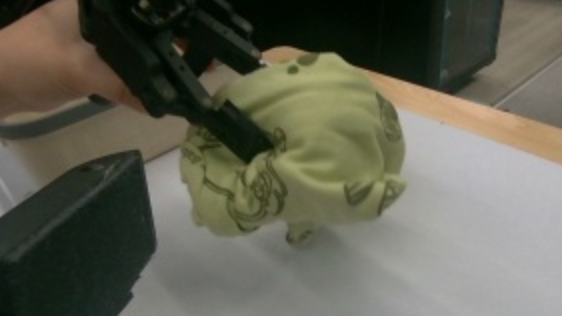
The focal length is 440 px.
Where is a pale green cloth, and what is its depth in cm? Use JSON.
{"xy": [323, 181], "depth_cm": 23.0}
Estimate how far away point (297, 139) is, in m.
0.239
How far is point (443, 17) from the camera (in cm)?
160.2
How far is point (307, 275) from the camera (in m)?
0.334
